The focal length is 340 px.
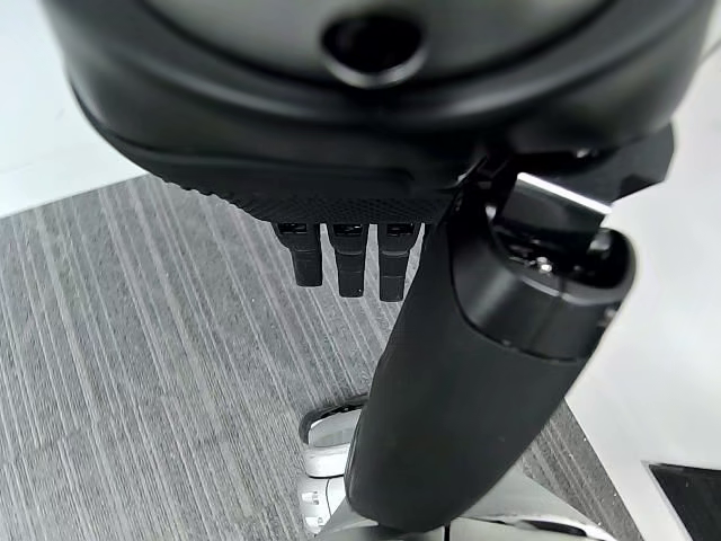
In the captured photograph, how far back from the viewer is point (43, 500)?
1.557ft

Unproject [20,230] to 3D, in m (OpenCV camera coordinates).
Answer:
(-0.600, -0.091, 0.567)

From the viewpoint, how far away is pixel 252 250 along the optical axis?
613 millimetres

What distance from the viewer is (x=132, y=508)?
49.7 centimetres

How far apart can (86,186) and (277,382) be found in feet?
1.662

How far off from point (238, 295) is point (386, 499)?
0.546 m

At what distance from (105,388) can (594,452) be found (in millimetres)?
813

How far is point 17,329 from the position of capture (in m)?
0.525

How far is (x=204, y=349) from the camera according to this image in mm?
560

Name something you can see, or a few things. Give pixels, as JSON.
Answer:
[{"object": "grey floor", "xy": [134, 371]}]

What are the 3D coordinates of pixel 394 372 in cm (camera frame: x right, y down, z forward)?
(0.4, 2.2, 8.5)

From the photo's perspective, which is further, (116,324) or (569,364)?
(116,324)

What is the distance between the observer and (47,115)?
48.4cm

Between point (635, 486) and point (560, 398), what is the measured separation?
2.203 feet

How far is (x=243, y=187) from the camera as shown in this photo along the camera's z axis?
0.220ft

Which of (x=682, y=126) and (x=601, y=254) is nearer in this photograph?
(x=601, y=254)

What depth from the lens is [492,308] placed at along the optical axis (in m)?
0.060

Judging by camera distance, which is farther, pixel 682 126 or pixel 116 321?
pixel 116 321
